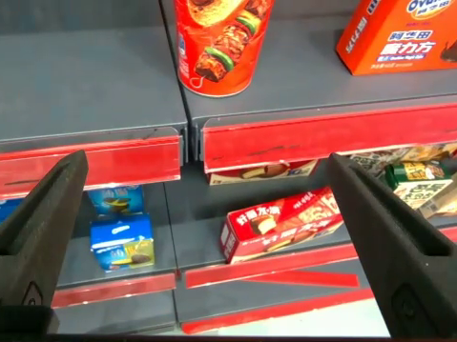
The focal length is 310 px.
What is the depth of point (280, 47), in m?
0.305
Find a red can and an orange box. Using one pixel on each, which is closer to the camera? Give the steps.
Red can: pixel (222, 25), depth ≈ 21.0 cm
Orange box: pixel (405, 34), depth ≈ 25.1 cm
Depths: 21.0 < 25.1
Closer: red can
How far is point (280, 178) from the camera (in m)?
0.705
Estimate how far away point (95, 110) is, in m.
0.257
